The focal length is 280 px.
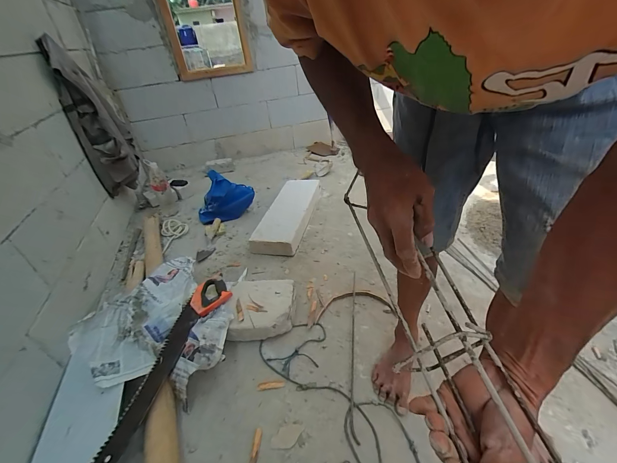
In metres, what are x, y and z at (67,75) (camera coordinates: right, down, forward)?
(-1.052, -0.681, 1.240)

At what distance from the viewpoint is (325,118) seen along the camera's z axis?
2.315 meters

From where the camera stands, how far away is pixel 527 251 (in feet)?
1.484

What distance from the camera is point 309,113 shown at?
2.334 m

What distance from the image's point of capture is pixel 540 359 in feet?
0.891

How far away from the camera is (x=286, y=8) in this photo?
0.955ft

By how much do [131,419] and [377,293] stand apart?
0.798 meters

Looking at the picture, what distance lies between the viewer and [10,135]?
95.2 centimetres

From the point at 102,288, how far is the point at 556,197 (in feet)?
4.736

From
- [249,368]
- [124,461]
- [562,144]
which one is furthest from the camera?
[249,368]

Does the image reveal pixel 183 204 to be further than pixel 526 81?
Yes

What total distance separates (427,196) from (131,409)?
829 mm

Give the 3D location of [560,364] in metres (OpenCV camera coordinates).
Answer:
(0.237, 0.125, 0.268)

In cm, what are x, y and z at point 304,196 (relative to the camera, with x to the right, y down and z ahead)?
(-2.1, -18.9, 152.9)

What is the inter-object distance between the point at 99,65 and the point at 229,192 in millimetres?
1304

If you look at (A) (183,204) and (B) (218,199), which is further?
(A) (183,204)

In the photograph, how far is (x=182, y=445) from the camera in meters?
0.685

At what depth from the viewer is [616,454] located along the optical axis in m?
0.608

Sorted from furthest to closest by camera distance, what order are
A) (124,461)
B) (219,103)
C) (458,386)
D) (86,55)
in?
(219,103), (86,55), (124,461), (458,386)

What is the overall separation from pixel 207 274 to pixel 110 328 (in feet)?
1.429

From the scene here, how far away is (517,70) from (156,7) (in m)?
2.386

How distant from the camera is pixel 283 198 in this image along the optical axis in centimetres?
154.1

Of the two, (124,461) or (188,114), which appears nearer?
(124,461)
